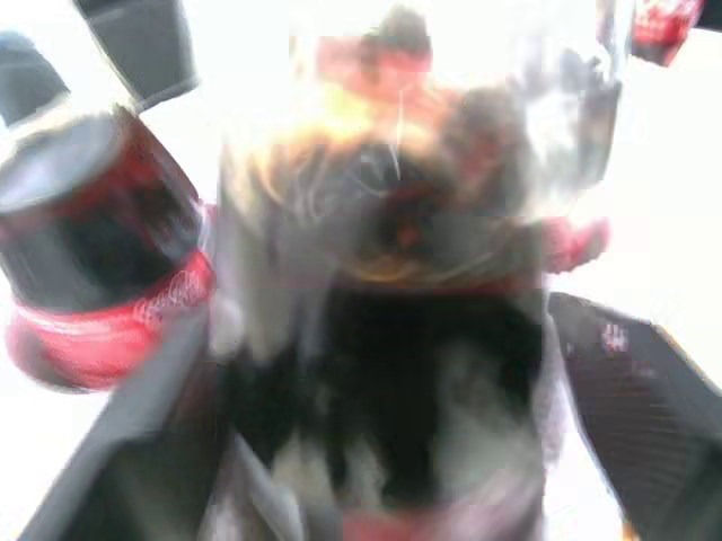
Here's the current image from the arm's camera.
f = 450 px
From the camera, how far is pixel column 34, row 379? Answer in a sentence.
From the lens, pixel column 34, row 379 is about 10.4 centimeters away.
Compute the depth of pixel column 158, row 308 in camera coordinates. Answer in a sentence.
Pixel column 158, row 308 lies at roughly 10.6 centimeters from the camera.
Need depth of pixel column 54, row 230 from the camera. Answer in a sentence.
The range from the camera to pixel column 54, row 230 is 9.4 centimeters.
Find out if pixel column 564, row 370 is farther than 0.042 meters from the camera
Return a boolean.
True
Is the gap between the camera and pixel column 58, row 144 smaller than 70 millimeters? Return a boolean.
False
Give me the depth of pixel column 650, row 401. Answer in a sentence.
Measured from the camera, pixel column 650, row 401 is 6.5 centimeters away.
